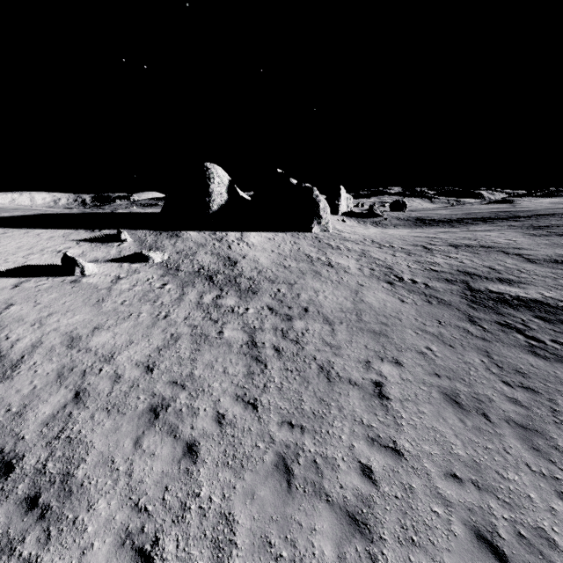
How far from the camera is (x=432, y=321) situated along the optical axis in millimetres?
14148

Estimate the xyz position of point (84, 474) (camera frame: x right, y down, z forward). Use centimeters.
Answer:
(-449, 441, 642)

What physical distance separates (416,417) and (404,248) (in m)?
24.1

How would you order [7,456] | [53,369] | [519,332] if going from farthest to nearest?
1. [519,332]
2. [53,369]
3. [7,456]

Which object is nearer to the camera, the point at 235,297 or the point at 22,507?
the point at 22,507

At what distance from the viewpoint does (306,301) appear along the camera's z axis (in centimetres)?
1644

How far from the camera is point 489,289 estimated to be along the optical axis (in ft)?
59.2

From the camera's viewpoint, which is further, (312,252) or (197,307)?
(312,252)

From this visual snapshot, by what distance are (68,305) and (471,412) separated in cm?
1721

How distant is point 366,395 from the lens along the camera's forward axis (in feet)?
30.1

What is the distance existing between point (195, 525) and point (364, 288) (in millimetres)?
15291

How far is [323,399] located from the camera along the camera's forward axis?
29.5 feet

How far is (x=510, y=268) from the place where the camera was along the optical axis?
864 inches

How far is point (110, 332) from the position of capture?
12.1 meters

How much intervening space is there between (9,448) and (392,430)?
9858 millimetres

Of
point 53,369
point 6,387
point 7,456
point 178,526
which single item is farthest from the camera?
point 53,369

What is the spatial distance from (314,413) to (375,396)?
2.20m

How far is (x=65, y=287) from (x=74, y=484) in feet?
41.0

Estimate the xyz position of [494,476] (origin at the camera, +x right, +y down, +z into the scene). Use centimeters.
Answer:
(499, 456, 659)

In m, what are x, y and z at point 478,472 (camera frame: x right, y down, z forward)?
(4.66, 4.54, 6.68)

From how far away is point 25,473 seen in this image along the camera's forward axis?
6.37 meters

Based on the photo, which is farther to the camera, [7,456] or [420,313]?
[420,313]

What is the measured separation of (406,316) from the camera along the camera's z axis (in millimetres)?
14734
